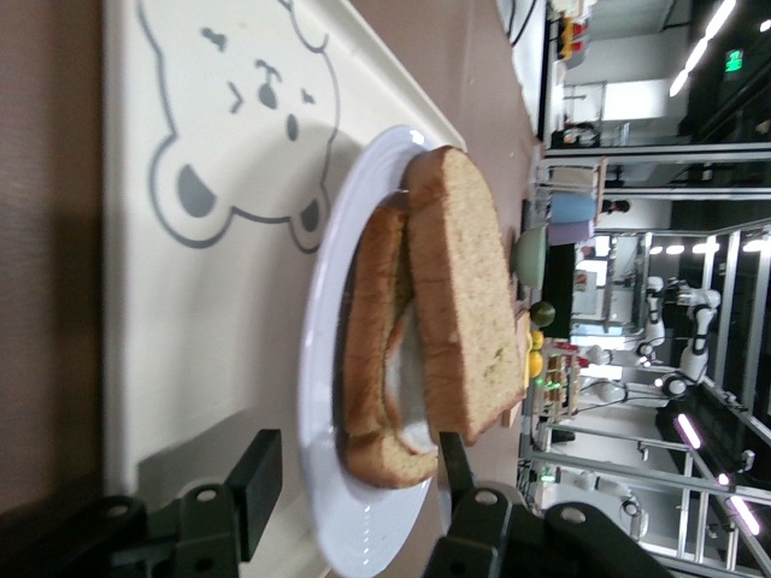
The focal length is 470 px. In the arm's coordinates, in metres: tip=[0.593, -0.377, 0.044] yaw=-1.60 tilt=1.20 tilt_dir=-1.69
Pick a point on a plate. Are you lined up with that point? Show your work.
Plate: at (363, 523)
Where the gripper would land, going straight down: (326, 464)
Gap right in the picture: about 0.041 m
Gap up in the picture: about -0.053 m
Picture right, in the arm's axes = (cos(yaw), sin(yaw)) = (cos(-1.60), sin(-1.60)) = (-0.029, -1.000)
Picture up, in the arm's axes = (-sin(yaw), cos(yaw)) = (1.000, -0.029)
Move = gap right * picture right + gap up * picture up = 0.041 * (-0.029, -1.000) + (-0.053) * (1.000, -0.029) = (-0.054, -0.039) m
Target = tip + move = (0.593, -0.377) + (-0.054, -0.039) = (0.539, -0.416) m
Length of the move = sqrt((-0.054)^2 + (-0.039)^2) = 0.067 m
Lined up (within 0.02 m)? 0.067 >= 0.02, so no
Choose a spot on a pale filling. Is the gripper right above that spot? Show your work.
Pale filling: at (405, 382)
Where the gripper would land, going straight down: (326, 464)
Gap right in the picture: about 0.067 m
Gap up in the picture: about 0.008 m
Picture right, in the arm's axes = (cos(yaw), sin(yaw)) = (cos(-1.60), sin(-1.60)) = (-0.029, -1.000)
Picture up, in the arm's axes = (-sin(yaw), cos(yaw)) = (1.000, -0.029)
Move = gap right * picture right + gap up * picture up = 0.067 * (-0.029, -1.000) + 0.008 * (1.000, -0.029) = (0.006, -0.067) m
Target = tip + move = (0.593, -0.377) + (0.006, -0.067) = (0.599, -0.444) m
Length of the move = sqrt(0.006^2 + (-0.067)^2) = 0.067 m
Lined up (within 0.02 m)? 0.067 >= 0.02, so no
